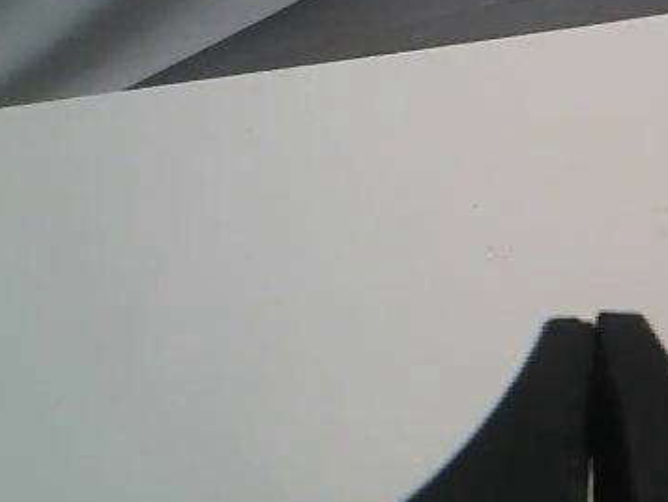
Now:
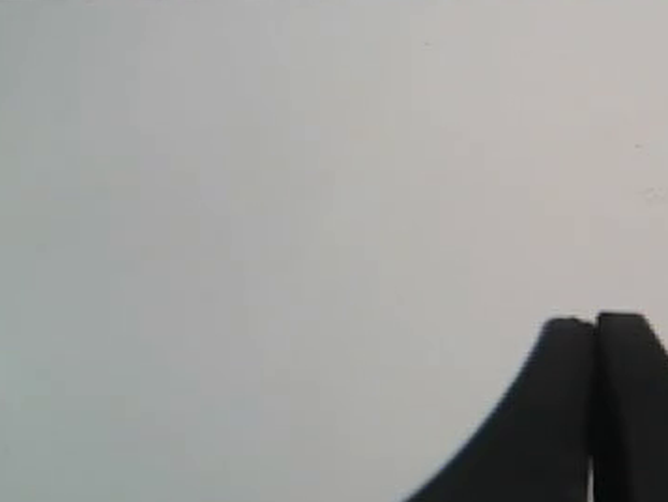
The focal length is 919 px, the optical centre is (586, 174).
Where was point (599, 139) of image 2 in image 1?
[435, 204]
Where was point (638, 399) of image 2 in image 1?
on the gripper
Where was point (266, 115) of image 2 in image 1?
[78, 229]
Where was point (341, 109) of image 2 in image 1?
[161, 211]
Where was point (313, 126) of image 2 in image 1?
[131, 233]
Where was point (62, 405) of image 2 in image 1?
out of view
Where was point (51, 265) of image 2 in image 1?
out of view
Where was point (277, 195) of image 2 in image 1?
[96, 313]
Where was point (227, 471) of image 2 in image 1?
out of view
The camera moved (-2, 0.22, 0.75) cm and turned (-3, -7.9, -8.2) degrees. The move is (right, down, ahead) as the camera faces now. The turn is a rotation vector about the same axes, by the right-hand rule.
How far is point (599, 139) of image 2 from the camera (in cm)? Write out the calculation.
In image 1: (435, 204)
Lens distortion: small
With the camera's turn undone = (435, 204) rotated by (3, 7.9, 8.2) degrees = (563, 143)
Shift in x = 563 - 599 = -36 px
Pixels from centre = 563 - 586 = -23 px
Depth = (focal length * move right - pixels from centre * move ahead) / shift = (919 * (-2) - (-23) * 0.75) / (-36) = (-1838 - (-17.25)) / (-36) = -1820.75 / (-36) = 50.6 cm
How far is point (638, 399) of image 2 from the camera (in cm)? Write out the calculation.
In image 1: it moves with the camera, so can't triangulate
Depth by eye ~ 9.2 cm
